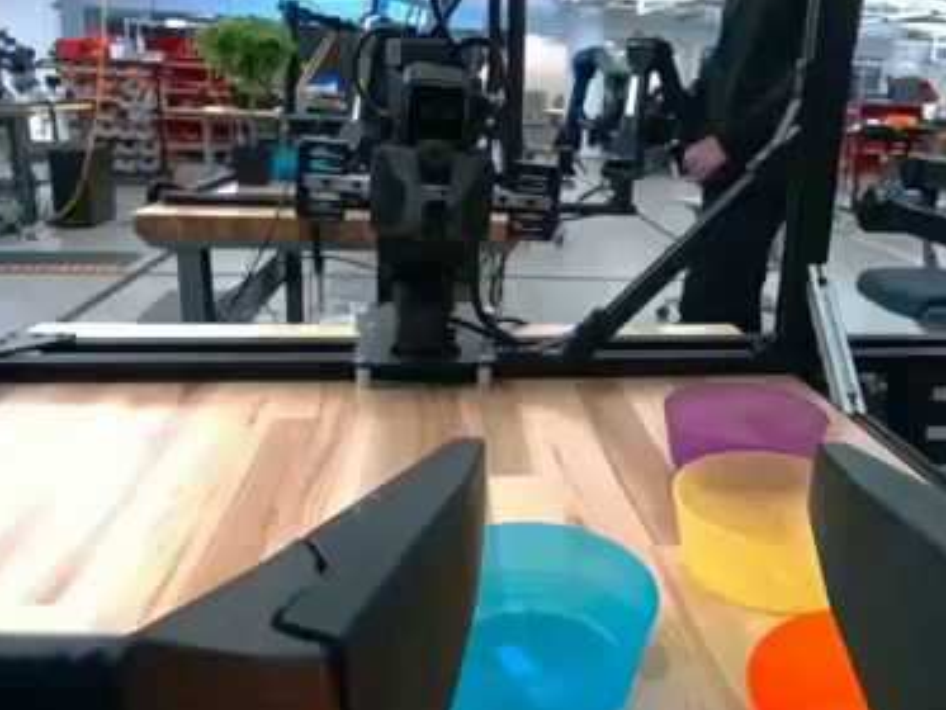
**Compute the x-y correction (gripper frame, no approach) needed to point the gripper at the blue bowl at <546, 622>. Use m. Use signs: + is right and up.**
[-0.032, -0.216]

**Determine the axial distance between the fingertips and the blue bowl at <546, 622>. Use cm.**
23.9

